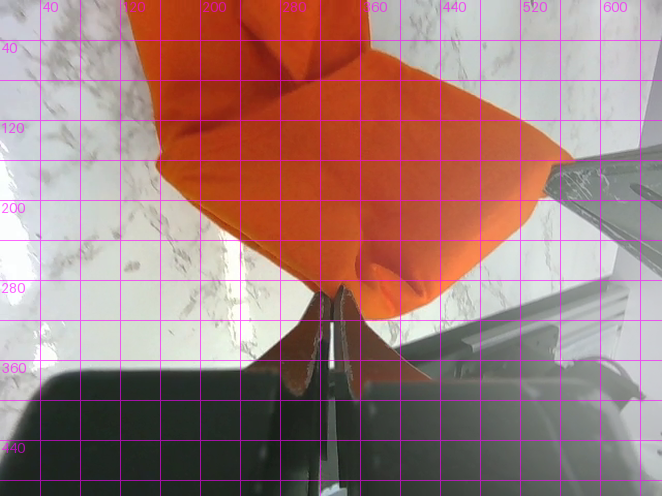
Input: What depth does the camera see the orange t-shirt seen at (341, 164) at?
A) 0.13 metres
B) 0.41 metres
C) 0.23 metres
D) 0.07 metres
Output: C)
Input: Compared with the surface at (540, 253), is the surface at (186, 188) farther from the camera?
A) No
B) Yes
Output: A)
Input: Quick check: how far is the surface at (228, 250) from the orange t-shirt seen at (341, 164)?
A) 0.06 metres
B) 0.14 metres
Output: B)
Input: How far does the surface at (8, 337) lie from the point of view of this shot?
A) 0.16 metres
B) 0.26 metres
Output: B)
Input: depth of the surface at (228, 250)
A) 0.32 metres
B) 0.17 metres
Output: A)
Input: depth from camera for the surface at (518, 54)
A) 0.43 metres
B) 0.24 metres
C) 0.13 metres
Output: A)
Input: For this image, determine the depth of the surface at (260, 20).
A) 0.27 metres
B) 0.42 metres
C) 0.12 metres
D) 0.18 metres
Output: A)
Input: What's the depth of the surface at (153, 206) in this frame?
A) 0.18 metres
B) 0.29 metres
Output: B)
